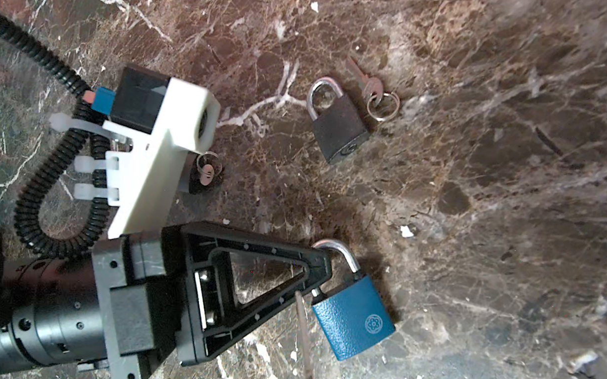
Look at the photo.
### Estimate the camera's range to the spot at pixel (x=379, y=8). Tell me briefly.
The distance between the lens and the spot at pixel (x=379, y=8) is 21.2 cm.

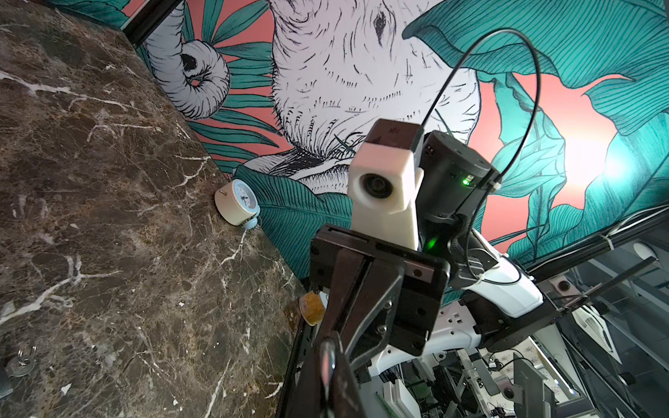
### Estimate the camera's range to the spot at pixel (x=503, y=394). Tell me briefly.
The distance between the lens and the spot at pixel (x=503, y=394) is 76.6 cm.

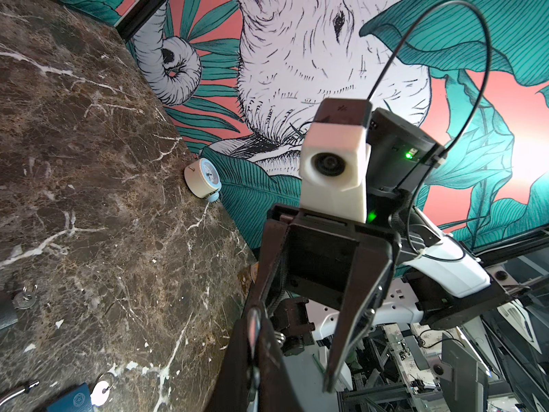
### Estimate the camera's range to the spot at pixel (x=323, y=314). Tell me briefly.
The distance between the lens and the spot at pixel (x=323, y=314) is 45.2 cm.

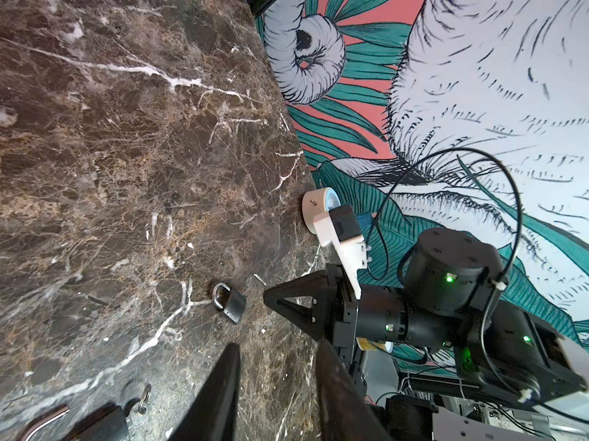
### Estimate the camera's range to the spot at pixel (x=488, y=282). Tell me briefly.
The distance between the lens and the spot at pixel (x=488, y=282) is 22.4 cm.

